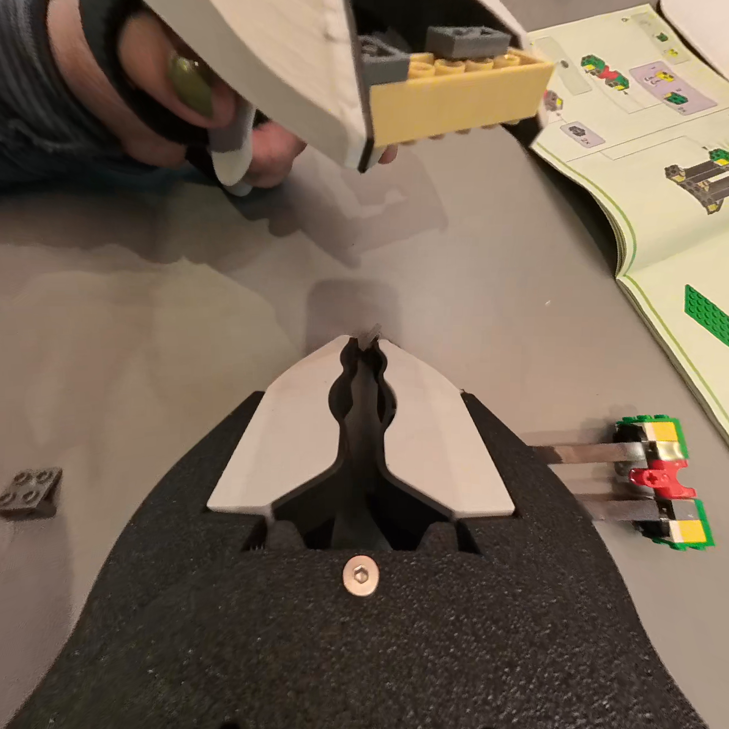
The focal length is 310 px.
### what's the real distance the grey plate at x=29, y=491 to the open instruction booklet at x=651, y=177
0.340 meters

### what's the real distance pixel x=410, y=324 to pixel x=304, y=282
0.059 meters

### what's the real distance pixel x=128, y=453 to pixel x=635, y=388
0.247 meters

